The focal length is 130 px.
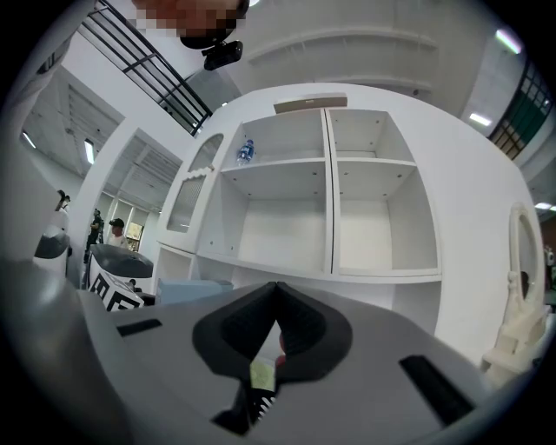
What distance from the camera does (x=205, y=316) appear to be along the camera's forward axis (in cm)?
5.3

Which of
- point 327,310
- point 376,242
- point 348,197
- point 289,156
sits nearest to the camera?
point 327,310

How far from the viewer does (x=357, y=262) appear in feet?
1.475

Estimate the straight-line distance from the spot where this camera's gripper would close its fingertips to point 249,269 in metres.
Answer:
0.507

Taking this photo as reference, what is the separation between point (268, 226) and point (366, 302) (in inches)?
20.26

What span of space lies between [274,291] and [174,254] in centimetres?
65.9

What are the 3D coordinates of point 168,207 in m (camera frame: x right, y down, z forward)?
(-0.508, -0.059, 0.502)

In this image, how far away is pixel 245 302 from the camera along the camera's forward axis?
73 millimetres

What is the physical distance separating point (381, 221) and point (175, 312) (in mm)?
635

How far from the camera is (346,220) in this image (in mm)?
512

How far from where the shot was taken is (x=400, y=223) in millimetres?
368

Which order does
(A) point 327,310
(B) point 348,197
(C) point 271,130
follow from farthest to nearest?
1. (C) point 271,130
2. (B) point 348,197
3. (A) point 327,310

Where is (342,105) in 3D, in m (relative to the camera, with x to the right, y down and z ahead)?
(0.269, -0.482, 0.414)

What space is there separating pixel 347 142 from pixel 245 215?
638 mm

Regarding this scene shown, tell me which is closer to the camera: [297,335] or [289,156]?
[297,335]

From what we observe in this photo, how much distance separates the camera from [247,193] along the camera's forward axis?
614 mm

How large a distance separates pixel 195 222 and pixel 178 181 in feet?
1.078

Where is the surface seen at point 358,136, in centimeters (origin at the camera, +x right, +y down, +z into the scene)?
(38.1, -40.2, 50.7)

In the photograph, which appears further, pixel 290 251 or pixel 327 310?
pixel 290 251

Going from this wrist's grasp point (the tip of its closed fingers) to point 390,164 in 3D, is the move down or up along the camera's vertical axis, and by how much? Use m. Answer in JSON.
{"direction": "up", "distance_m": 0.214}

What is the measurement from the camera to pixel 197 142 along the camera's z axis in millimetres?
1569

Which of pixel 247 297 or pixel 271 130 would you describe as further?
pixel 271 130

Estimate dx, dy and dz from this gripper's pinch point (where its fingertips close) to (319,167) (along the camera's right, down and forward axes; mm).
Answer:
(133, -217, 276)

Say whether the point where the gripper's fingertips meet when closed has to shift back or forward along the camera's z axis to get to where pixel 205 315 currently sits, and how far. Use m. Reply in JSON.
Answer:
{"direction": "back", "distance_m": 0.052}

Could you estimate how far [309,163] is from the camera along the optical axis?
375mm

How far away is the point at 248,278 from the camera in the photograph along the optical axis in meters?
0.552

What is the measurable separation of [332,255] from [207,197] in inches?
16.89
